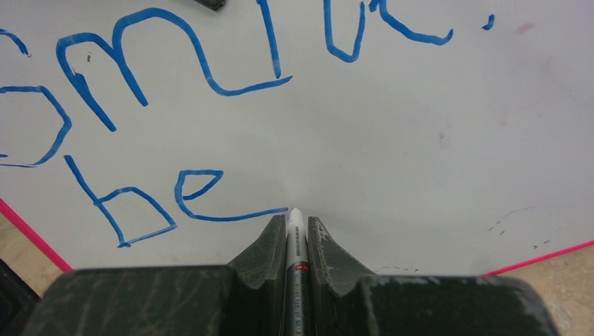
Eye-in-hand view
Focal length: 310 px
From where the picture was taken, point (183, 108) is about 151 mm away.
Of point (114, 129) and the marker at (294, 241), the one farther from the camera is point (114, 129).
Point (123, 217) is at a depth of 177 mm.
